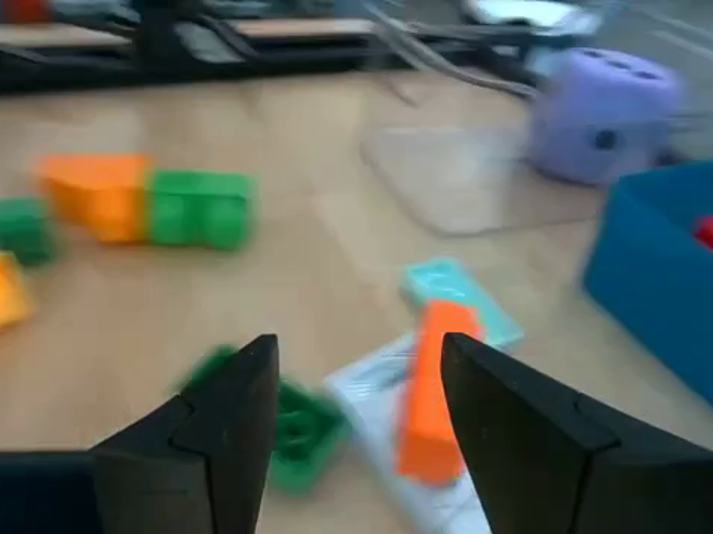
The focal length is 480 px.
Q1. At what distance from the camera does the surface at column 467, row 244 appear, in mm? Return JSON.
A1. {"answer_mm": 323}

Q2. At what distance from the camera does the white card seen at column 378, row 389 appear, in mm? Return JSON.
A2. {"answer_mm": 205}

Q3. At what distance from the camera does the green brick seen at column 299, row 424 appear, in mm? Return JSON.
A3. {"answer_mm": 185}

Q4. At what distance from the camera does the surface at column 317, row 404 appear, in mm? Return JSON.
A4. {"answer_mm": 190}

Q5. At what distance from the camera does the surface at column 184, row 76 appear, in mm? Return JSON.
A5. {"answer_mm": 448}

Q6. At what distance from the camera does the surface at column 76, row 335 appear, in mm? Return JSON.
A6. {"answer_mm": 221}

